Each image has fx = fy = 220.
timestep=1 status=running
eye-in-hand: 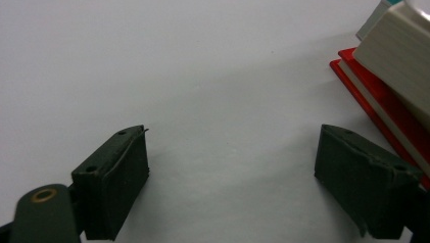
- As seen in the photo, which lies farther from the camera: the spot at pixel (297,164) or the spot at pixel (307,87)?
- The spot at pixel (307,87).
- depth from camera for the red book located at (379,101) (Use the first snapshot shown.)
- Around 109 millimetres.
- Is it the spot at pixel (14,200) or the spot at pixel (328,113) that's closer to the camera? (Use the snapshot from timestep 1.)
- The spot at pixel (14,200) is closest.
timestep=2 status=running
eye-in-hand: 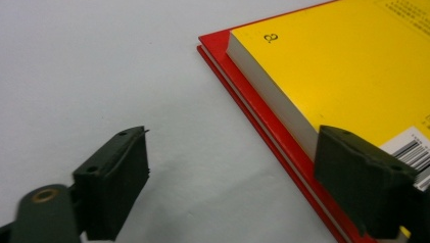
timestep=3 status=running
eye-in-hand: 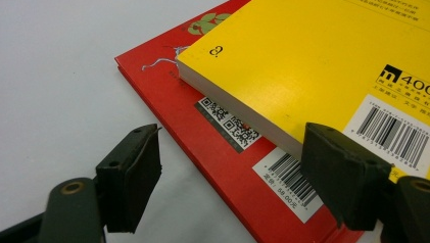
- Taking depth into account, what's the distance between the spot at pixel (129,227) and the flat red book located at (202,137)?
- I get 64 millimetres.
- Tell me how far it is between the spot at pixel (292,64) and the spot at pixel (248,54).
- I get 28 millimetres.
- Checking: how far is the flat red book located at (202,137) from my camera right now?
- Its depth is about 124 millimetres.
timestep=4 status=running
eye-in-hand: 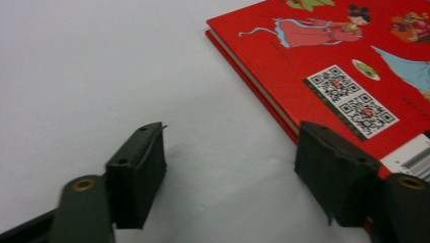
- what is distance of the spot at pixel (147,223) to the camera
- It's roughly 93 millimetres from the lens.
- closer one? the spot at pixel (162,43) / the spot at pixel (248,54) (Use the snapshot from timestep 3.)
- The spot at pixel (248,54) is the nearer one.
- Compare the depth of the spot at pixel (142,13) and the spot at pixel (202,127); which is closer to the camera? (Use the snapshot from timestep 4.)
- The spot at pixel (202,127) is in front.
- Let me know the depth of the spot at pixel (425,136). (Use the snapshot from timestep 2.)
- Roughly 103 millimetres from the viewpoint.
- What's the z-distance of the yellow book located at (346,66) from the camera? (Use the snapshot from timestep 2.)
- Maybe 125 millimetres.
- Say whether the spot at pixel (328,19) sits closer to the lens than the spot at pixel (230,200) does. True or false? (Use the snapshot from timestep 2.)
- False.
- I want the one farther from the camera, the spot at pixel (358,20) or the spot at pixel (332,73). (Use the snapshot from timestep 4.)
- That would be the spot at pixel (358,20).
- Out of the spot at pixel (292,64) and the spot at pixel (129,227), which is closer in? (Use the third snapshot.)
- It's the spot at pixel (129,227).
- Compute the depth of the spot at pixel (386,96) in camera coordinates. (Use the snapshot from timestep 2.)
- About 115 millimetres.
